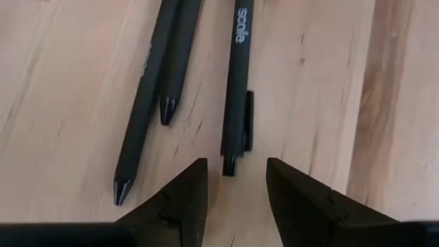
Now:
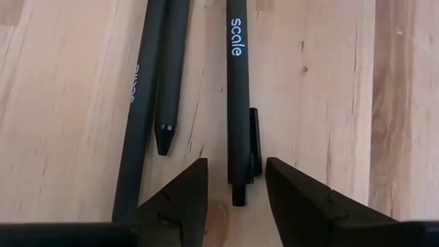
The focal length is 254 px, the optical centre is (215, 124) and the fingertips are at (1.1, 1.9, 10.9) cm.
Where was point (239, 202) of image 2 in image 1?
[228, 172]
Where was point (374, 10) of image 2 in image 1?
[372, 13]
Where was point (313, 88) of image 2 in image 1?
[307, 79]
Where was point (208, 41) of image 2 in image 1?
[216, 30]
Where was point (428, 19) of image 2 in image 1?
[421, 24]
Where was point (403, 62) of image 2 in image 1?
[394, 62]
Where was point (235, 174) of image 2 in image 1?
[228, 148]
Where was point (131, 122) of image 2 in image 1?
[139, 93]
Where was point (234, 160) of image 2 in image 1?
[228, 136]
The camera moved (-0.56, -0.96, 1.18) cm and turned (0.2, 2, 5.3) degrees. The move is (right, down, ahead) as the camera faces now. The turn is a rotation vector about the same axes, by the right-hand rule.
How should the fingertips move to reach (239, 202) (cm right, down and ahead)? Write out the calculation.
Same point in image 1: (228, 172)
Lens distortion: small
With the camera's turn undone = (228, 172) rotated by (-0.2, -2, -5.3) degrees = (224, 172)
Disparity in y = 172 − 202 = -30 px
Pixels from centre = 172 − 124 = 48 px
Depth = (focal length × move down − pixels from centre × move ahead) ÷ disparity = (254 × (-0.96) − 48 × 1.18) ÷ (-30) = (-243.84 − 56.64) ÷ (-30) = -300.48 ÷ (-30) = 10.0 cm
Right of the camera = (x − centre x) × depth ÷ focal length = (239 − 215) × 10.0 ÷ 254 = 0.9 cm
Down from the camera = (y − centre y) × depth ÷ focal length = (202 − 124) × 10.0 ÷ 254 = 3.1 cm
From the fingertips = (right, down, depth) − fingertips = (0.9, 3.1, 10.0) − (1.1, 1.9, 10.9) = (-0.2, 1.2, -0.9) cm
Between the fingers? yes
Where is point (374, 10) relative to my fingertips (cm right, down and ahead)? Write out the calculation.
Same point in image 1: (372, 13)
Lens distortion: small
With the camera's turn undone = (372, 13) rotated by (-0.2, -2, -5.3) degrees = (349, 3)
Disparity in x = 349 − 374 = -25 px
Pixels from centre = 349 − 215 = 134 px
Depth = (focal length × move right − pixels from centre × move ahead) ÷ disparity = (254 × (-0.56) − 134 × 1.18) ÷ (-25) = (-142.24 − 158.12) ÷ (-25) = -300.36 ÷ (-25) = 12.0 cm
Right of the camera = (x − centre x) × depth ÷ focal length = (374 − 215) × 12.0 ÷ 254 = 7.5 cm
Down from the camera = (y − centre y) × depth ÷ focal length = (10 − 124) × 12.0 ÷ 254 = -5.4 cm
From the fingertips = (right, down, depth) − fingertips = (7.5, -5.4, 12.0) − (1.1, 1.9, 10.9) = (6.4, -7.3, 1.1) cm
Between the fingers? no
